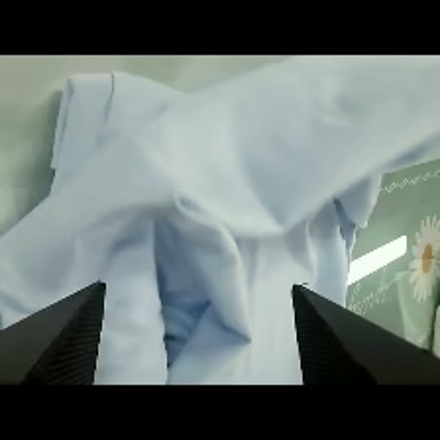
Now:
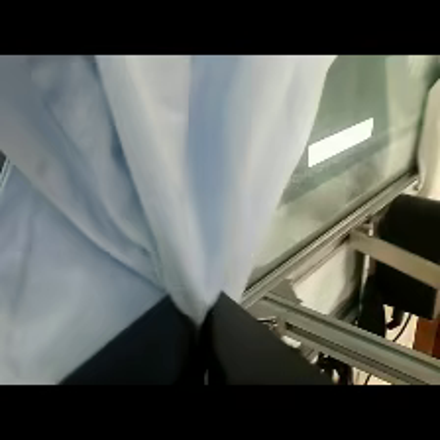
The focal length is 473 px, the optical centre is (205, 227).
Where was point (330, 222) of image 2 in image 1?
out of view
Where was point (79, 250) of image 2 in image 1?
out of view
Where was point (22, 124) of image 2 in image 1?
out of view
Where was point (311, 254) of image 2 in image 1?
out of view
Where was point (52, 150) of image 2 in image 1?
out of view
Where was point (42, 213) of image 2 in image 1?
out of view
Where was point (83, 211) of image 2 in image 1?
out of view
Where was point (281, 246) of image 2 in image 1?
out of view
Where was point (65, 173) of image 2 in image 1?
out of view
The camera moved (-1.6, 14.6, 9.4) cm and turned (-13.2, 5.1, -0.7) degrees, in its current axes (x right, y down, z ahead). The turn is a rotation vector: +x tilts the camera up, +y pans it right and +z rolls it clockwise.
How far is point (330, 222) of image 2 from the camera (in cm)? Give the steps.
Match in image 1: out of view, so can't triangulate
Estimated depth ≈ 48.9 cm
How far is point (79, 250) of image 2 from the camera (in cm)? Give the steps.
Match in image 1: out of view, so can't triangulate
Estimated depth ≈ 24.5 cm
